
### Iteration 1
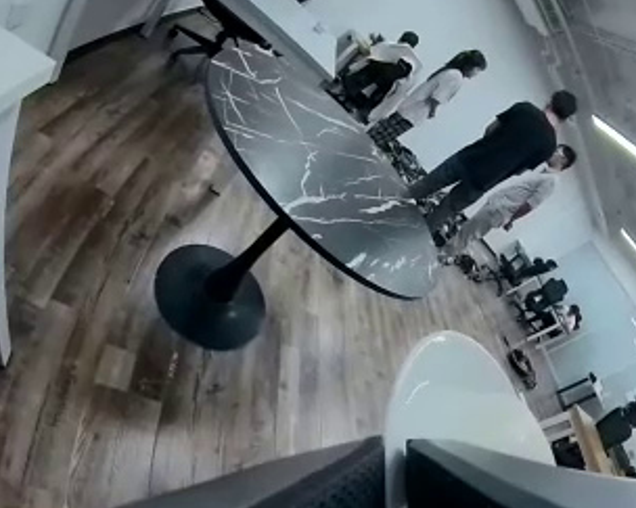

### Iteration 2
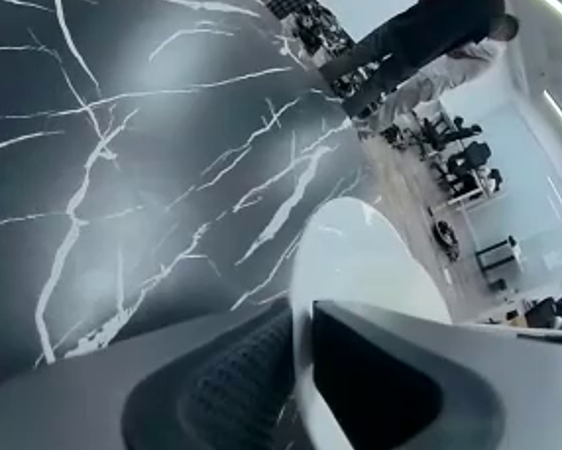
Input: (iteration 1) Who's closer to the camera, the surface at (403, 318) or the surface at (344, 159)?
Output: That would be the surface at (344, 159).
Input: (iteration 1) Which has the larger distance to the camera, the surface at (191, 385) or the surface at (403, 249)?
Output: It's the surface at (191, 385).
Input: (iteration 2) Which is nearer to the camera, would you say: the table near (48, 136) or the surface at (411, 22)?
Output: The table near (48, 136) is in front.
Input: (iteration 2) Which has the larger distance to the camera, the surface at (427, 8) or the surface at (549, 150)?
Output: The surface at (549, 150) lies farther out.
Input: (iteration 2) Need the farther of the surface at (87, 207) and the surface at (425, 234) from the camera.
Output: The surface at (425, 234) lies farther out.
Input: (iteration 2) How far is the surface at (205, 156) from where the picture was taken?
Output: About 1 foot from the camera.
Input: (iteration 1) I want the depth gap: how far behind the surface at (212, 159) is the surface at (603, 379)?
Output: It's 8 feet farther away.
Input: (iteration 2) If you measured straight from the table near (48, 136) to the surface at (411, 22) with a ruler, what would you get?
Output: Roughly 6 feet.
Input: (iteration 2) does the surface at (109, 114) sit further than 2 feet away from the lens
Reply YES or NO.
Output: NO
